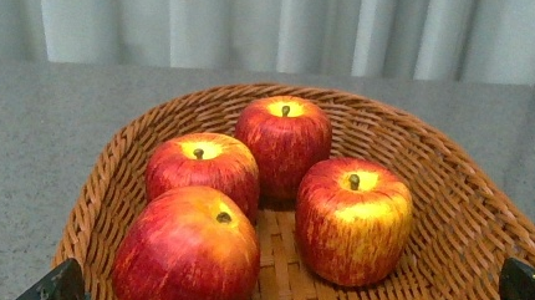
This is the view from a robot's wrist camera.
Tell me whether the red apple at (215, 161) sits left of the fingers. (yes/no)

yes

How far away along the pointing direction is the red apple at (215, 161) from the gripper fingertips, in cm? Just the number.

17.8

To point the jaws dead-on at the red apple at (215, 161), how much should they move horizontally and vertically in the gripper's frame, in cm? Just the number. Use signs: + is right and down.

(-2.2, 7.8)

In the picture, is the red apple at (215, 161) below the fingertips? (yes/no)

no

